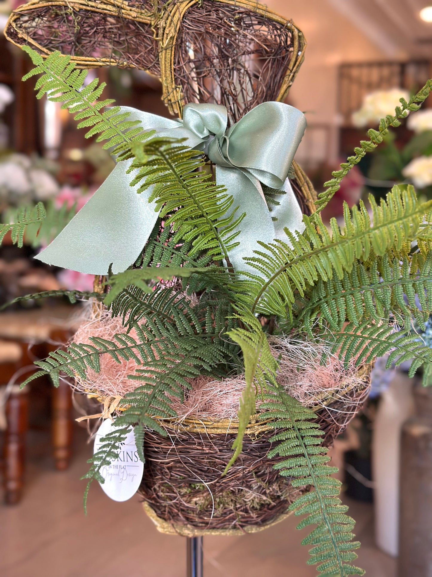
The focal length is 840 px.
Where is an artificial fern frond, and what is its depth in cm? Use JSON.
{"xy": [158, 385], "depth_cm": 67.5}
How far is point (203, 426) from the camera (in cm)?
72.0
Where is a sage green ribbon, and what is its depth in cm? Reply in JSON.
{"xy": [234, 171], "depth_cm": 77.9}
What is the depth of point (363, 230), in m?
0.661
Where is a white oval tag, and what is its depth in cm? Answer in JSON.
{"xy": [121, 466], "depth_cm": 76.4}
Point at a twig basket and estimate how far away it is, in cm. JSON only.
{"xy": [244, 484], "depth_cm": 76.0}
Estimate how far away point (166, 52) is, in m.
0.792
